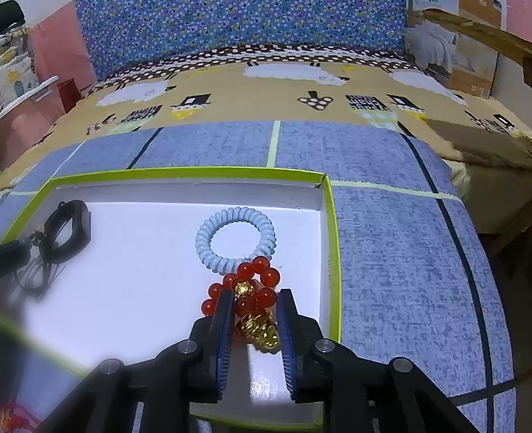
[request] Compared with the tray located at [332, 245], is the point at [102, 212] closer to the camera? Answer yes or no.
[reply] no
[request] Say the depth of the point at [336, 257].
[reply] 12.3 cm
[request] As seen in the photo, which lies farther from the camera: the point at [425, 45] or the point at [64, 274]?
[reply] the point at [425, 45]
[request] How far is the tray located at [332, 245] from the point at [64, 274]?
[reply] 19.8 cm
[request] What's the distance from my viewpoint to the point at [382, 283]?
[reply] 14.2 cm
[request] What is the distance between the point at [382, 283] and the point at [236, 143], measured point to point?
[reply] 19.6 cm
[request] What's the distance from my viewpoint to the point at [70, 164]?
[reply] 28.6 cm
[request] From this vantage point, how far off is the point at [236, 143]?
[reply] 26.1 cm
